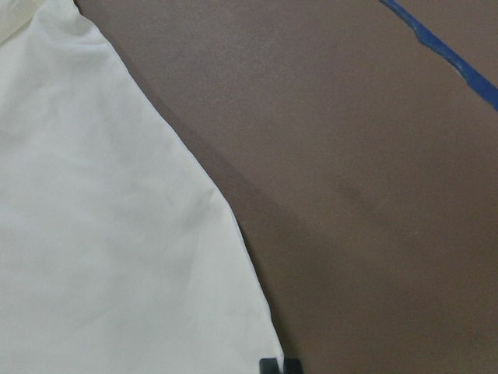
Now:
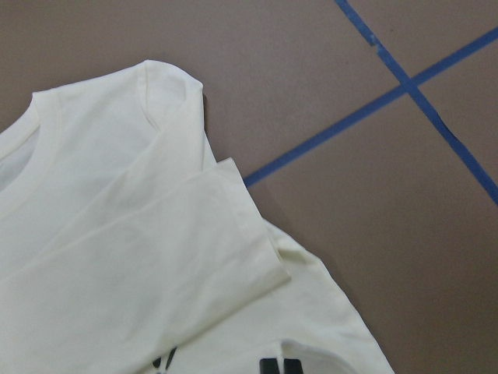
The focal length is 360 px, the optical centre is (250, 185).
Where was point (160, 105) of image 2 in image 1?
out of view
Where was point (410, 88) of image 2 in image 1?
out of view
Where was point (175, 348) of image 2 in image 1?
out of view
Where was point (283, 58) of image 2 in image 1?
out of view
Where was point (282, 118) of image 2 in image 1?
out of view
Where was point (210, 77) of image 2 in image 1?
out of view
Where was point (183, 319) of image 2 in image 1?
out of view
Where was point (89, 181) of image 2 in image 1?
out of view
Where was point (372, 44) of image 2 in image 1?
out of view
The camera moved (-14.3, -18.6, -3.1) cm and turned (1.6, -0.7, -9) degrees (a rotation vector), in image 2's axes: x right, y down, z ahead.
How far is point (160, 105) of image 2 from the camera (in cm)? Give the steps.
Same point in image 1: out of view, so can't triangulate
Depth ≈ 36.5 cm
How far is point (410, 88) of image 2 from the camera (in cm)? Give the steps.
Same point in image 1: out of view, so can't triangulate
Depth ≈ 33.5 cm
